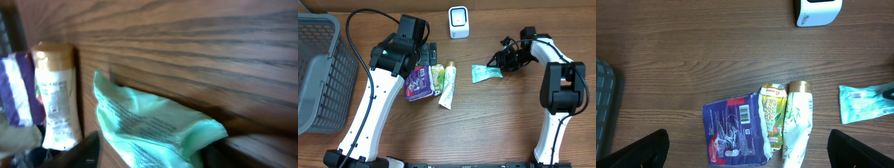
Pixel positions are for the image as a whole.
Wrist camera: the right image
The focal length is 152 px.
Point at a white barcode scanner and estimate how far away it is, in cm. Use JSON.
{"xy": [818, 11], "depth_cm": 33.1}
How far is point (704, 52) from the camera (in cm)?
38.8
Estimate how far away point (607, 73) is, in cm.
33.0
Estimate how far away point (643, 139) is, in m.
0.078
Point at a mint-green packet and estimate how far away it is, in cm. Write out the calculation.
Position in the image: (863, 103)
Edges: (865, 87), (868, 119)
Size in the image = sqrt((868 - 865)^2 + (119 - 87)^2) = 32 px
Physical size: about 7.4 cm
Distance from the camera = focal length * physical size / size in the image = 152 * 7.4 / 32 = 35.1 cm
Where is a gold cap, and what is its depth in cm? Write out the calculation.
Position in the image: (800, 86)
Edges: (789, 86), (811, 87)
Size in the image = sqrt((811 - 789)^2 + (87 - 86)^2) = 22 px
Physical size: about 4.5 cm
Distance from the camera = focal length * physical size / size in the image = 152 * 4.5 / 22 = 31.1 cm
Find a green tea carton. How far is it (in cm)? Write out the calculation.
Position in the image: (773, 116)
Edges: (770, 83), (782, 138)
Size in the image = sqrt((782 - 770)^2 + (138 - 83)^2) = 56 px
Physical size: about 12.1 cm
Distance from the camera = focal length * physical size / size in the image = 152 * 12.1 / 56 = 32.8 cm
